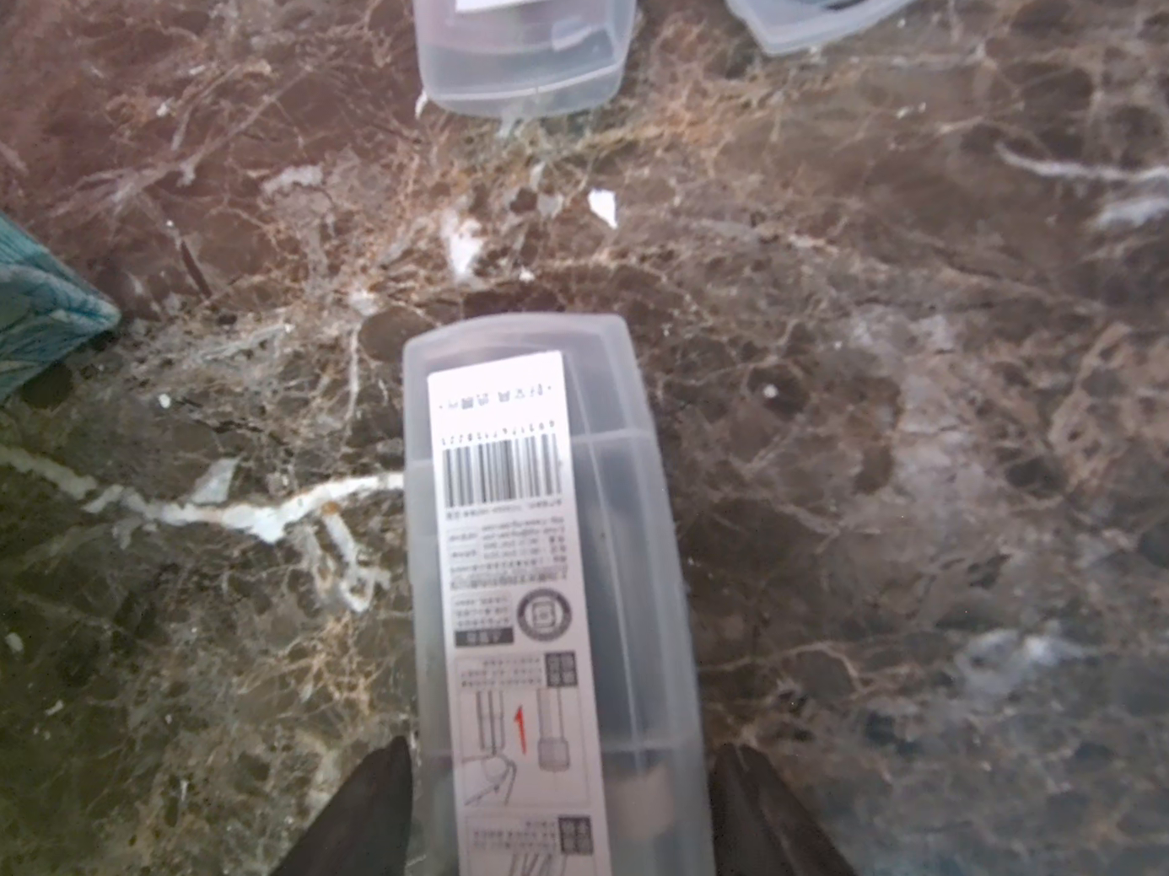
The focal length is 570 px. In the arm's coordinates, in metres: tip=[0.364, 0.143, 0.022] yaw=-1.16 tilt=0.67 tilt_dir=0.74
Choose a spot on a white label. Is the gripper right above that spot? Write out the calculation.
White label: at (528, 772)
Where the gripper would land: (561, 775)
Offset right in the picture ≈ -0.003 m
Offset up in the picture ≈ 0.003 m
Picture right, in the arm's axes = (cos(yaw), sin(yaw)) = (cos(-1.16), sin(-1.16)) = (0.399, -0.917)
Picture up, in the arm's axes = (-sin(yaw), cos(yaw)) = (0.917, 0.399)
Move = offset right × picture right + offset up × picture up = -0.003 × (0.399, -0.917) + 0.003 × (0.917, 0.399) = (0.002, 0.004) m
New position = tip + move = (0.364, 0.143) + (0.002, 0.004) = (0.366, 0.147) m
Distance to move = √(0.002² + 0.004²) = 0.004 m
Lined up (within 0.02 m)? 0.004 < 0.02, so yes
